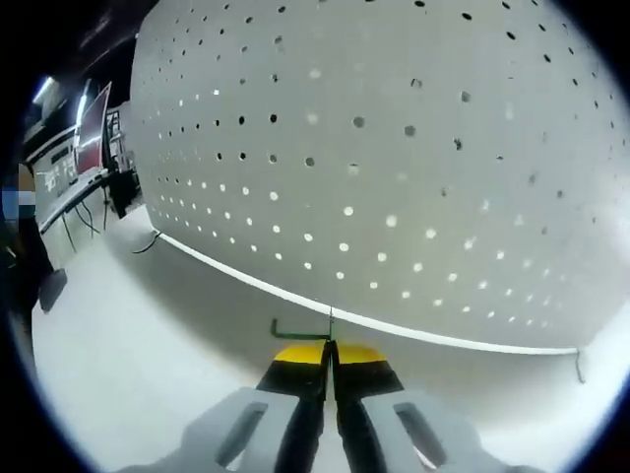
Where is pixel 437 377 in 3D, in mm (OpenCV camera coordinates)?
(90, 111, 127)

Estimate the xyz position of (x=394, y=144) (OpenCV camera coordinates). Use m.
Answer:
(0.033, -0.049, 0.092)

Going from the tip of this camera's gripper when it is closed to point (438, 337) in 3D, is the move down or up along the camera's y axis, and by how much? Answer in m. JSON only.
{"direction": "down", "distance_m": 0.029}

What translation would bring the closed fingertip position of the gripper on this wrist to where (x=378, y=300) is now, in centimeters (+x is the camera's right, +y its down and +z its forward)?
(2.7, -1.1, 2.4)

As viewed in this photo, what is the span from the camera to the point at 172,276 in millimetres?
195

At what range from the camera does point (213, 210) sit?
0.548 feet

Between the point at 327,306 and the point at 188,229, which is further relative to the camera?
the point at 188,229

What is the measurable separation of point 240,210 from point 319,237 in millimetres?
68

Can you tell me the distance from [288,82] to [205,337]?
19.9cm

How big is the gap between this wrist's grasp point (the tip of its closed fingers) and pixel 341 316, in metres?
0.051

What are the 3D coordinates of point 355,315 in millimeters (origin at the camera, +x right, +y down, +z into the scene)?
(24, 64, 172)

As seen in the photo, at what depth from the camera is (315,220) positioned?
0.438 ft

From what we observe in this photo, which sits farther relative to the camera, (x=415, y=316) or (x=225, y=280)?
(x=225, y=280)

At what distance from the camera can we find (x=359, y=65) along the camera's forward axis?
7.4 cm

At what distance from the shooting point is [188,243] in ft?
0.724

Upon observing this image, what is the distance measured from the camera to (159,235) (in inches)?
10.11

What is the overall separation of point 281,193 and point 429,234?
0.314 ft

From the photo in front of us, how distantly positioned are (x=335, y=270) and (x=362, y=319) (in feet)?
0.188

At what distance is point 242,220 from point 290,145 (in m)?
0.077

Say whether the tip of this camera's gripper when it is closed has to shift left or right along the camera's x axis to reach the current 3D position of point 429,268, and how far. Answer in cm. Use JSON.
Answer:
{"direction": "right", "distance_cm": 5.4}

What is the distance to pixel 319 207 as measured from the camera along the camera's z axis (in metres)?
0.127

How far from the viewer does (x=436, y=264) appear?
118 millimetres

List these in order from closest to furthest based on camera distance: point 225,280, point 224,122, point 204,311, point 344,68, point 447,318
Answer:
point 344,68 → point 224,122 → point 447,318 → point 204,311 → point 225,280

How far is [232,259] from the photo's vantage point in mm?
195

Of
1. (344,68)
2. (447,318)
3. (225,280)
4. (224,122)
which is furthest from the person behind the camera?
(225,280)

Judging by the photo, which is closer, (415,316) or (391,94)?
(391,94)

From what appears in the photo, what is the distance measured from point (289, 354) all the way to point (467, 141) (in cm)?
13.2
